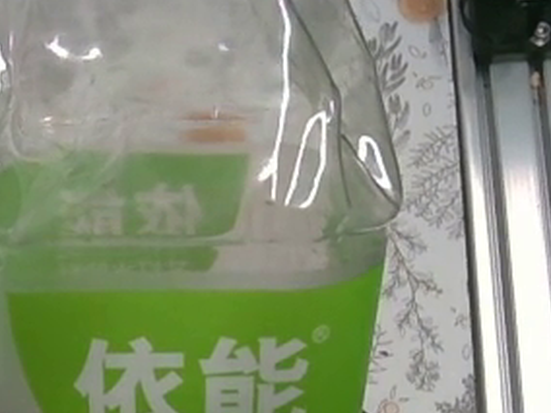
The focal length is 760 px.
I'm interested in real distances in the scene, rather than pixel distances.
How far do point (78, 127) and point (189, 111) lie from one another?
0.012m

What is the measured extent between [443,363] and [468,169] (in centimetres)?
11.6

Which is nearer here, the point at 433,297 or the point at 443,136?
the point at 433,297

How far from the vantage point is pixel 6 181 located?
0.259 feet

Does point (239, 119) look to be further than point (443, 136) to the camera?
No

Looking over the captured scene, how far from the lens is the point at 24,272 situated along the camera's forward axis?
0.256 feet

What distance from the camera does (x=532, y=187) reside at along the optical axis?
1.517 feet

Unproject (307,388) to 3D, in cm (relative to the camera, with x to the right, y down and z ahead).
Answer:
(0.4, 2.1, 8.6)

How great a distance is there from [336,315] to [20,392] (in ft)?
0.121

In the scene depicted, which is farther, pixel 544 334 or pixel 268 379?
pixel 544 334

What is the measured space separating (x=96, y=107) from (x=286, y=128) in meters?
0.020

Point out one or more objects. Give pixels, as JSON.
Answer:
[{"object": "clear bottle", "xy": [167, 222]}]

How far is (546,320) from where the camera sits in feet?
1.424

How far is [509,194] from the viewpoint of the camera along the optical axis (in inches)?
18.16

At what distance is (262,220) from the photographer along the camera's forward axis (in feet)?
0.264

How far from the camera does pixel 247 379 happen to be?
83mm

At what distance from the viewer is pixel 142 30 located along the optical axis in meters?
0.084

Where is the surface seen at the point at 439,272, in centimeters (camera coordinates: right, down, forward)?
(9.1, 3.8, 44.6)
